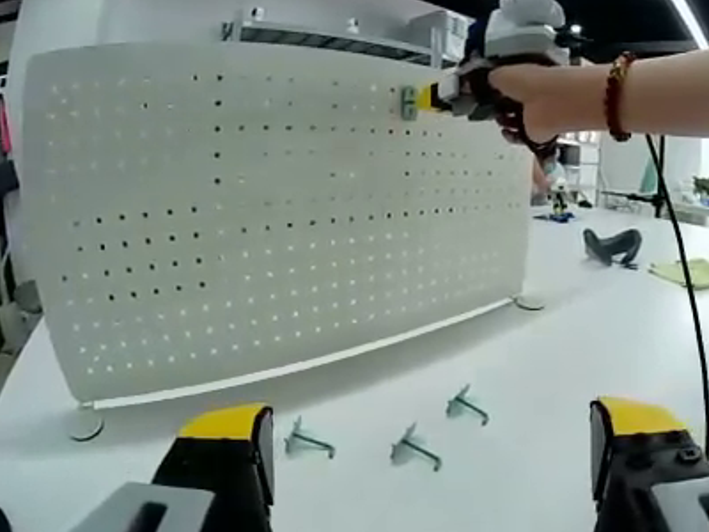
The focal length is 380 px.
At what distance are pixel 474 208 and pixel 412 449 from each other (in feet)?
1.18

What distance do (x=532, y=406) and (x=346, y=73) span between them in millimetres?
422

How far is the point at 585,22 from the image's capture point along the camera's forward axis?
3.27m

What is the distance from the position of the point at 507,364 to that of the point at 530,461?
0.577 ft

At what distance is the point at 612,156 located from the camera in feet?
14.04

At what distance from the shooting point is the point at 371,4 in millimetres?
2777

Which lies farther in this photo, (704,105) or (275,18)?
(275,18)

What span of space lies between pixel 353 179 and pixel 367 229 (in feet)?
0.21

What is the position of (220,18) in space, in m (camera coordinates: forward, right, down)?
(2.232, -1.097, -1.771)

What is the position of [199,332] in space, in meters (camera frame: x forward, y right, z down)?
(0.385, -0.172, 0.074)

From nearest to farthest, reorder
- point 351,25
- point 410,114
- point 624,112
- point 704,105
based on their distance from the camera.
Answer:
1. point 704,105
2. point 624,112
3. point 410,114
4. point 351,25

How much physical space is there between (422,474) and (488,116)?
352 millimetres

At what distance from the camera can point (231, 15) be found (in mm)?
2260

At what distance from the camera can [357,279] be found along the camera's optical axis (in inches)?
18.28

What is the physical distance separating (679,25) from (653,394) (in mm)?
5132

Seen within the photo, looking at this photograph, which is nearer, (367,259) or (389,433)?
(389,433)

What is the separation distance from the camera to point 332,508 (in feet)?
0.83

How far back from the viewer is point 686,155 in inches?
141.38

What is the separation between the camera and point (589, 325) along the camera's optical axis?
51.0 centimetres

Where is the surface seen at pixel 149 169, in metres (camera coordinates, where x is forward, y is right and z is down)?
(0.319, -0.204, -0.086)

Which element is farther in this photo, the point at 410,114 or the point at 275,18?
the point at 275,18

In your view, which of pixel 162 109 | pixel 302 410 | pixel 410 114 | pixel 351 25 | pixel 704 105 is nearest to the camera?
pixel 704 105

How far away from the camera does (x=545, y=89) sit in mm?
240
